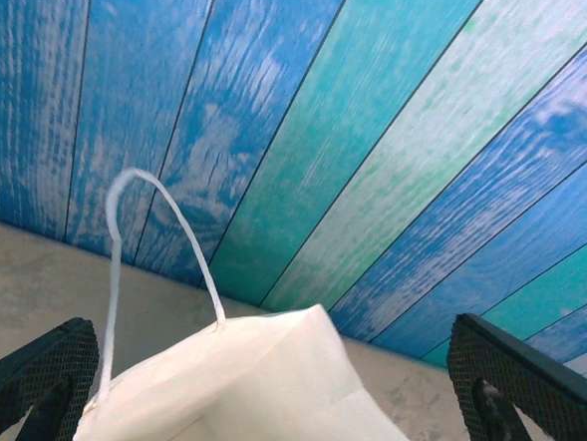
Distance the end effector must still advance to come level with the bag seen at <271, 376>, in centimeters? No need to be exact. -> 13
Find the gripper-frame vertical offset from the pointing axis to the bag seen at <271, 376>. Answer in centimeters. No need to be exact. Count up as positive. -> -18
